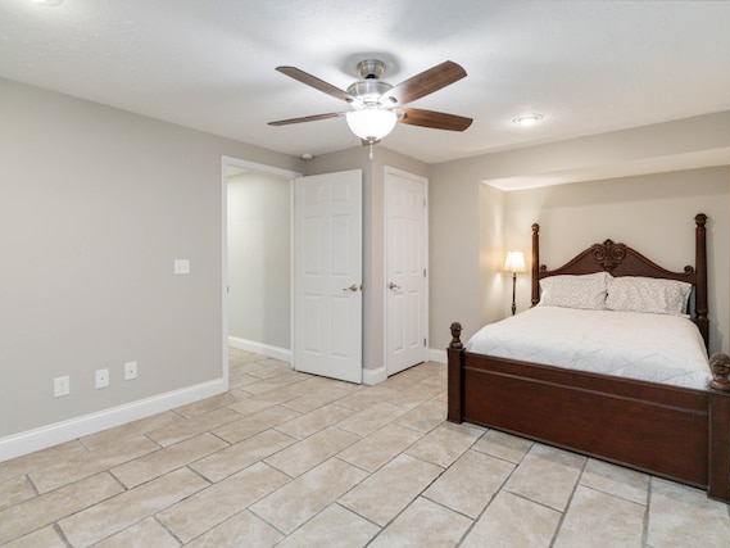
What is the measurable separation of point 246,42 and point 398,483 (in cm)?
247

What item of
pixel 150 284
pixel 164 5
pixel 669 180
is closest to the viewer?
pixel 164 5

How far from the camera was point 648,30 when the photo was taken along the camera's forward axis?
1895mm

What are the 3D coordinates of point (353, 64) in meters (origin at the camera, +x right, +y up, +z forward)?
(-0.07, 1.19, 2.23)

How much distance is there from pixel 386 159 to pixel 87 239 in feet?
8.69

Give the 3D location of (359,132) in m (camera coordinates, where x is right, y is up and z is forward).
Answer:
(-0.03, 0.78, 2.17)

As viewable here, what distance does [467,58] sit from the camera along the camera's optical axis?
2.17 metres

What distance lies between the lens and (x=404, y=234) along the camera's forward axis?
4.26 m

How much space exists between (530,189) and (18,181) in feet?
15.6

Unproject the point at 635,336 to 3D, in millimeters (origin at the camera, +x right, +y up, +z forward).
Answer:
(1846, -429, 2659)

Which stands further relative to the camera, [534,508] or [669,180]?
[669,180]

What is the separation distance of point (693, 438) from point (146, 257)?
377 centimetres

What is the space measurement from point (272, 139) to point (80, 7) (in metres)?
1.95

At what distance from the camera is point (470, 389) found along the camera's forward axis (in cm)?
289

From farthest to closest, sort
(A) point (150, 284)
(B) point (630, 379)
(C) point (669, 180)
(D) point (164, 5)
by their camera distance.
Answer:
(C) point (669, 180) > (A) point (150, 284) > (B) point (630, 379) > (D) point (164, 5)

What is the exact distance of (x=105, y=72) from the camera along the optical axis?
7.66 feet

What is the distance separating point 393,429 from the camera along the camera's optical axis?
9.29 ft

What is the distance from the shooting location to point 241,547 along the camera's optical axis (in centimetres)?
169

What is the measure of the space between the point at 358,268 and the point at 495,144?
5.92ft

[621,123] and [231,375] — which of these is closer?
[621,123]

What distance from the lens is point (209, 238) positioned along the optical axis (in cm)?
352

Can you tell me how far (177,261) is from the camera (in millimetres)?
3307

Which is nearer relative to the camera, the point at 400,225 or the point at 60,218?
the point at 60,218
